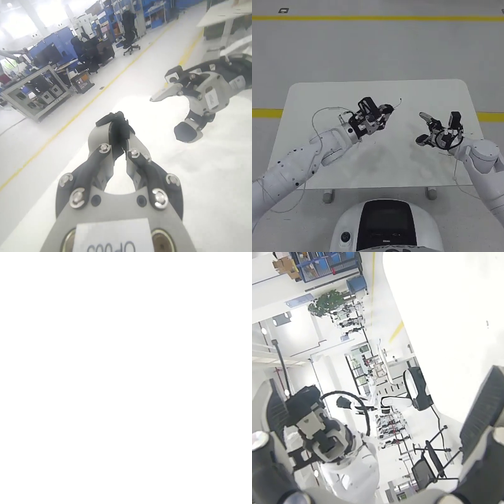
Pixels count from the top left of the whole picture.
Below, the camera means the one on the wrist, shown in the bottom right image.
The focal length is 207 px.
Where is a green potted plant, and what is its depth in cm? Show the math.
Pixel: (325, 302)
Edges: (310, 313), (341, 293)
Apparent span = √((341 − 310)² + (313 − 293)²) = 37 px
Real span ≈ 113.9 cm
Depth = focal length × real span / apparent span = 207 × 113.9 / 37 = 637.2 cm
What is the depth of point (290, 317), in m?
7.369
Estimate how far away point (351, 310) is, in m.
6.830
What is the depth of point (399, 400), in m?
3.441
